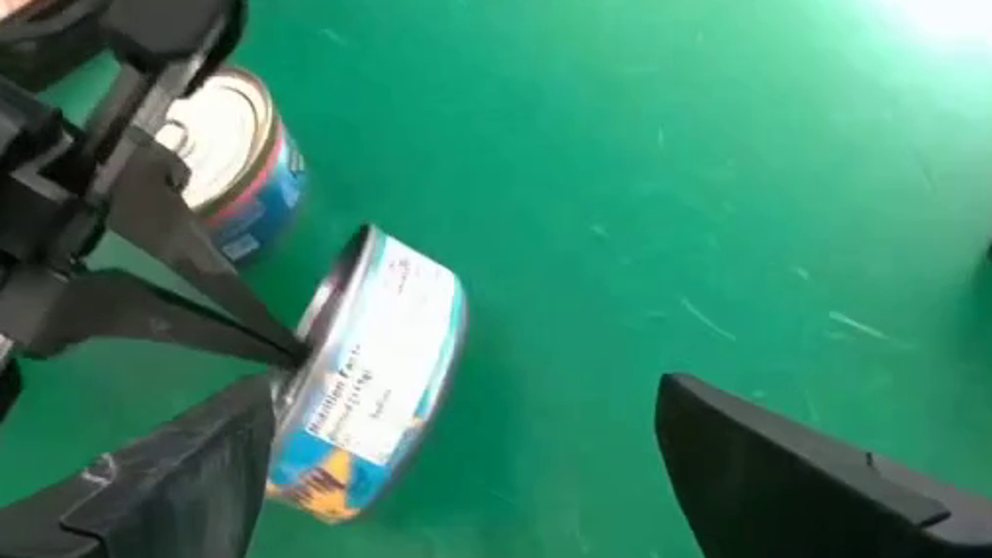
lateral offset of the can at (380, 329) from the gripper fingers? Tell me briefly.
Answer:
2.2 cm left.
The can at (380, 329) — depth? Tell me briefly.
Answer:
About 17.8 cm.
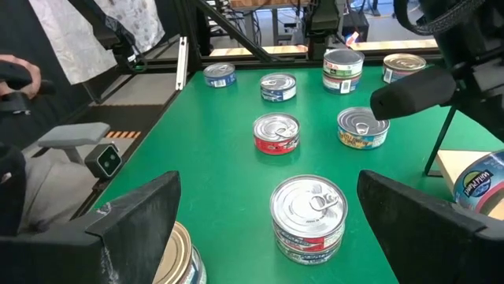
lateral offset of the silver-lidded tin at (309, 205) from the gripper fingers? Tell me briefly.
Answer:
6.0 cm right.
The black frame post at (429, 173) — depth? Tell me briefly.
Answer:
About 37.6 cm.
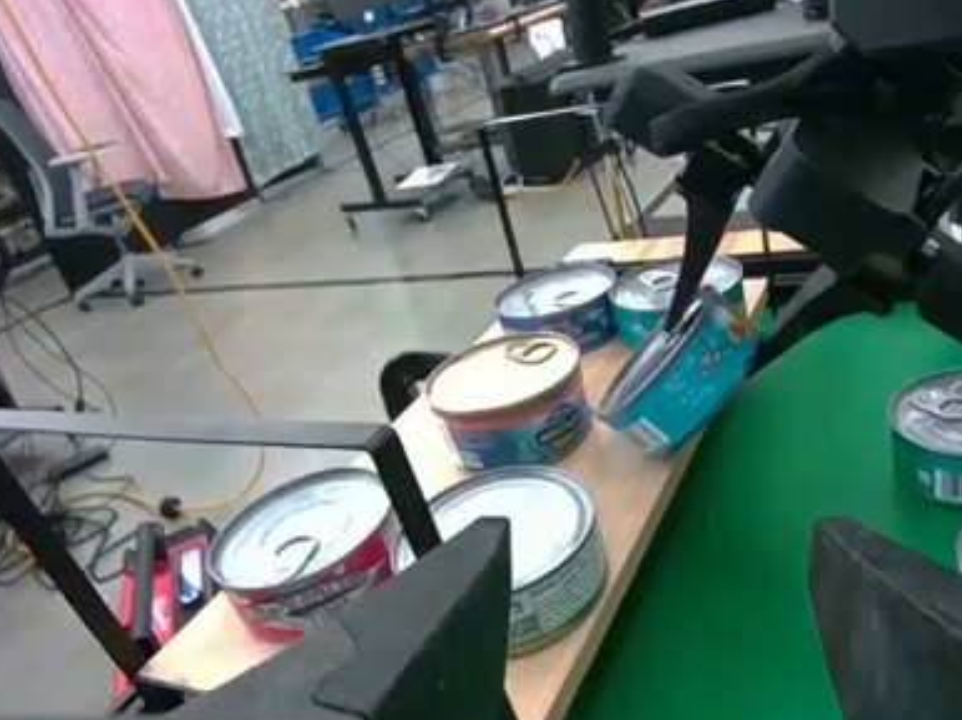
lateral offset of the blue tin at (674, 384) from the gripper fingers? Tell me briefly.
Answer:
2.7 cm right.
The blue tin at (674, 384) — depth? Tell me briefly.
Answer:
About 36.4 cm.
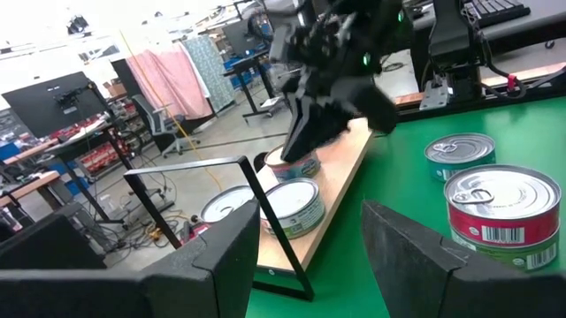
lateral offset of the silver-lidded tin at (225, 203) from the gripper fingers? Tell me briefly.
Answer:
9.9 cm left.
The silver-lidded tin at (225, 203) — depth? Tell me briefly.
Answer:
About 41.6 cm.
